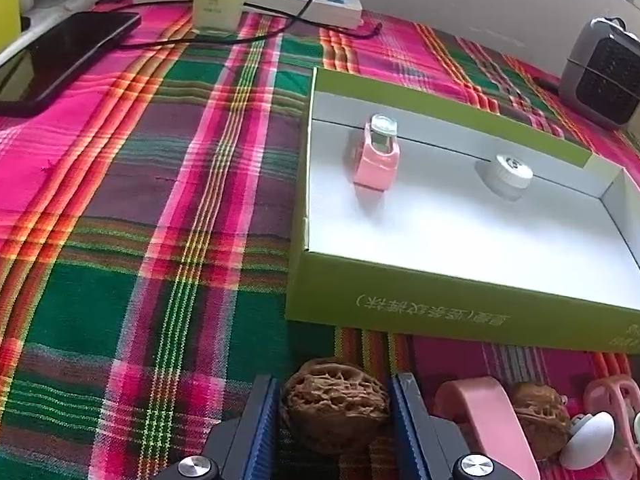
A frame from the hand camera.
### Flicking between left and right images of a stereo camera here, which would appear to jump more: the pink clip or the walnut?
The walnut.

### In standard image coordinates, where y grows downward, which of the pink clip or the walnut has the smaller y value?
The pink clip.

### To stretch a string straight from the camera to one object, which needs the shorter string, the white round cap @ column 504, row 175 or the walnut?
The walnut.

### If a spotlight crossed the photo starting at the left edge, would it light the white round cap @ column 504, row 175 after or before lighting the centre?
After.

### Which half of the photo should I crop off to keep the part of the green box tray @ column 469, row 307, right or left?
Left.

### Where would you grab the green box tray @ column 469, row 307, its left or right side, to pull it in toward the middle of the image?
Left.

